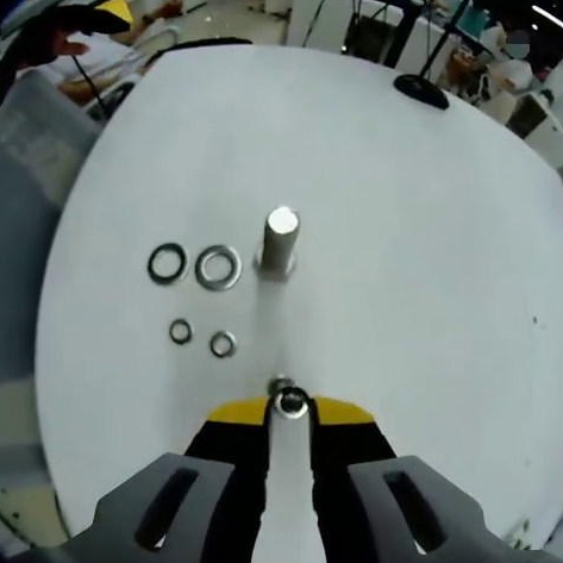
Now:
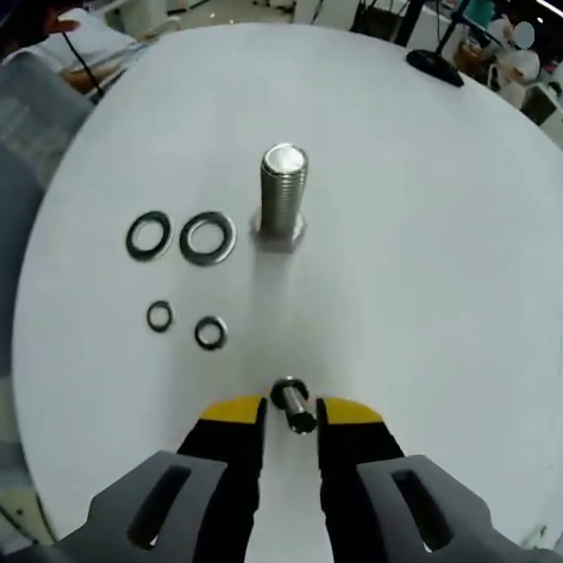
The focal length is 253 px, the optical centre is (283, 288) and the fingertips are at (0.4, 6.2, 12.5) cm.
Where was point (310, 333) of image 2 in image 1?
[302, 346]
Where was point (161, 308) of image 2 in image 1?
[181, 325]
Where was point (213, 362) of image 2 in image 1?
[224, 368]
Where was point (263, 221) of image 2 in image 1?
[264, 256]
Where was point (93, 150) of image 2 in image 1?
[103, 175]
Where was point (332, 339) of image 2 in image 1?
[321, 350]
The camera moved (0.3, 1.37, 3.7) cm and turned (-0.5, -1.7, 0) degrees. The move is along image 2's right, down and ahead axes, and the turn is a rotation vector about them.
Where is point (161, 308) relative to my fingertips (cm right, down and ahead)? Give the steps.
In image 1: (181, 325)
Lens distortion: small
Without the rotation = (181, 325) rotated by (0.5, 1.7, 0) degrees = (190, 322)
Parallax in x = 190 - 161 = 29 px
Pixels from centre = 190 - 283 = -93 px
Depth = (focal length * move right - pixels from centre * move ahead) / parallax = (253 * 0.3 - (-93) * 3.7) / 29 = (75.9 - (-344.1)) / 29 = 420 / 29 = 14.5 cm
Right of the camera ≈ -7.6 cm
Down from the camera ≈ 1.3 cm
From the fingertips = (right, down, depth) - fingertips = (-7.6, 1.3, 14.5) - (0.4, 6.2, 12.5) = (-8.0, -4.9, 2.0) cm
Between the fingers? no
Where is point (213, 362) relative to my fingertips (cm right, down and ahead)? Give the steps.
In image 1: (224, 368)
Lens distortion: small
Without the rotation = (224, 368) rotated by (0.5, 1.7, 0) degrees = (232, 365)
Parallax in x = 232 - 213 = 19 px
Pixels from centre = 232 - 283 = -51 px
Depth = (focal length * move right - pixels from centre * move ahead) / parallax = (253 * 0.3 - (-51) * 3.7) / 19 = (75.9 - (-188.7)) / 19 = 264.6 / 19 = 13.9 cm
Right of the camera ≈ -4.0 cm
Down from the camera ≈ 4.3 cm
From the fingertips = (right, down, depth) - fingertips = (-4.0, 4.3, 13.9) - (0.4, 6.2, 12.5) = (-4.4, -1.9, 1.4) cm
Between the fingers? no
